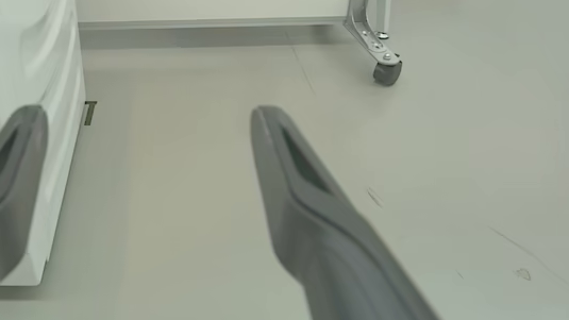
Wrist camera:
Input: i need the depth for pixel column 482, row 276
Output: About 75.6 cm from the camera.
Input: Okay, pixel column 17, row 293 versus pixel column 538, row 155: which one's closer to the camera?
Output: Pixel column 17, row 293 is nearer the lens.
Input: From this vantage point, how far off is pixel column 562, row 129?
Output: Its depth is about 104.9 cm.
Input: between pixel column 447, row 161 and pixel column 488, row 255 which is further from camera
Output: Pixel column 447, row 161 is more distant.
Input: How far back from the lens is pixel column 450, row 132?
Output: Roughly 100.1 cm.
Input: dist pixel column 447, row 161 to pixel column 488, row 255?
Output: About 19.0 cm.
